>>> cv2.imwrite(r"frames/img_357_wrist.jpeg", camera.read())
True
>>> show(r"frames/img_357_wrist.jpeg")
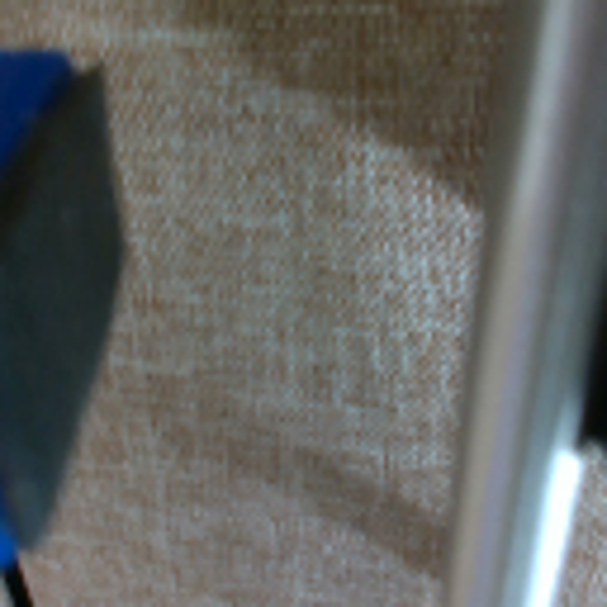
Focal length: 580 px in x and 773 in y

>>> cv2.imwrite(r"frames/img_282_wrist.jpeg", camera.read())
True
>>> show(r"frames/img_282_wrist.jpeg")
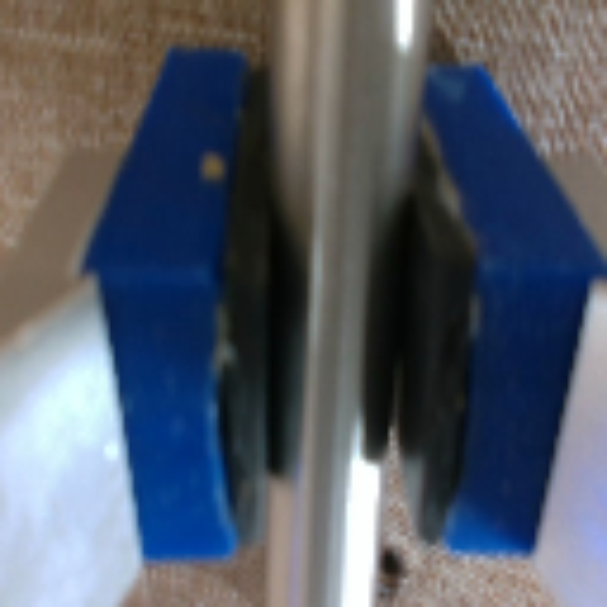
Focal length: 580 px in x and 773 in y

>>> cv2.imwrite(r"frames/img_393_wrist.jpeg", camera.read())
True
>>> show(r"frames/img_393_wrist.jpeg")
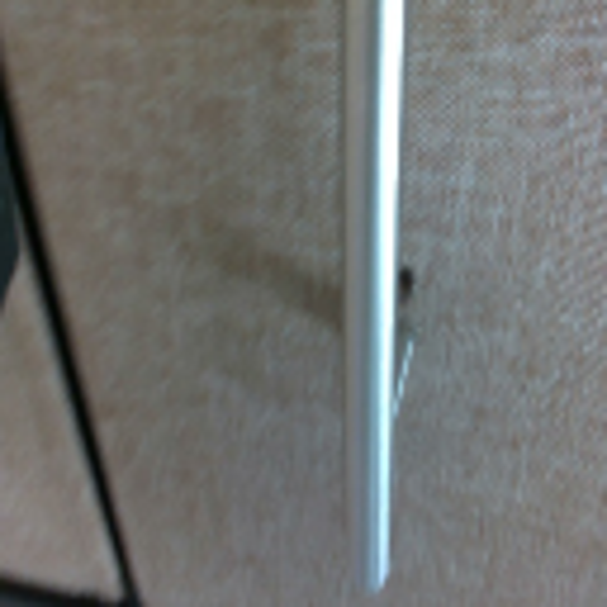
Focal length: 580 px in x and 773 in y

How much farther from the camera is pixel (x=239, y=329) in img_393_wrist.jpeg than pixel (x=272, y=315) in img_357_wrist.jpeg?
8 cm.
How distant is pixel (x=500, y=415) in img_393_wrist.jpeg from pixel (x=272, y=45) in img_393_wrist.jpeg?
Approximately 10 cm.
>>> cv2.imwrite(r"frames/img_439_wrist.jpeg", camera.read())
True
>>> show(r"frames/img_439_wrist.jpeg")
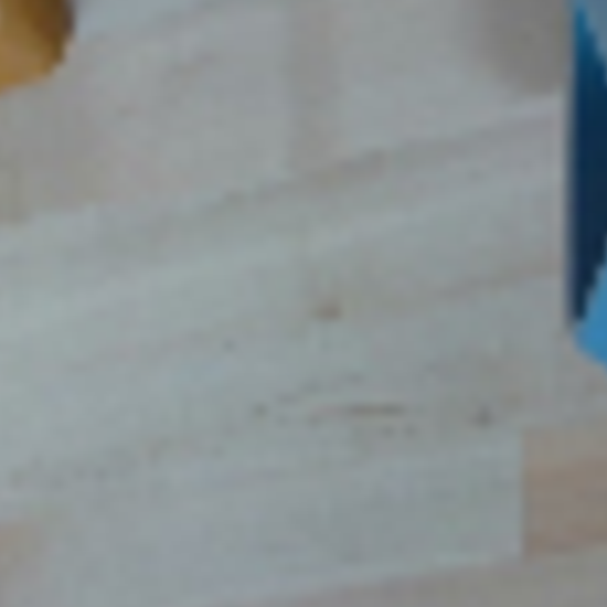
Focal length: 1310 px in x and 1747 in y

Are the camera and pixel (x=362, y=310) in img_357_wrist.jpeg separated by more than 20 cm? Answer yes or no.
No.
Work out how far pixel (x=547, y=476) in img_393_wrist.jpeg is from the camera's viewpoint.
Approximately 17 cm.
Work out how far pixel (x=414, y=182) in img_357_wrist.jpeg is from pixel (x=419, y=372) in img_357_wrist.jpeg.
Approximately 2 cm.
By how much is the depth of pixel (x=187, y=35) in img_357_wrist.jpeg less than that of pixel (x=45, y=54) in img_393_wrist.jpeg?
7 cm.
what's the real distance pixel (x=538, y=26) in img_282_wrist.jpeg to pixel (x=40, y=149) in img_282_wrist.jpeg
Approximately 13 cm.
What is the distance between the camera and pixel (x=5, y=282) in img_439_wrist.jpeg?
Approximately 36 cm.
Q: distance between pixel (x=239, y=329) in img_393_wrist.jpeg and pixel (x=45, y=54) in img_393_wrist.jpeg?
Approximately 7 cm.
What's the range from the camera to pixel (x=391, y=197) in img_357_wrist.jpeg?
Approximately 8 cm.
